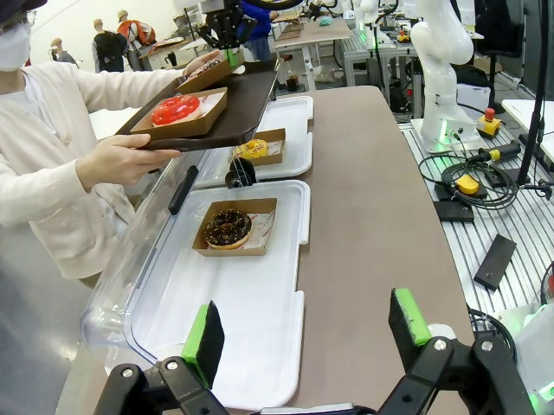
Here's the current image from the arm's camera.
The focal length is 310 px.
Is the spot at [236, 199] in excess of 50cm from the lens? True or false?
True
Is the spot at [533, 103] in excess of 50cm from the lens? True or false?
True
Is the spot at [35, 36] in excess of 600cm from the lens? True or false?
False
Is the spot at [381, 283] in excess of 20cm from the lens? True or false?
True
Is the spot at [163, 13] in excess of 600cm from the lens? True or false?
False
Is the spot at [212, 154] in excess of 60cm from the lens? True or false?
True
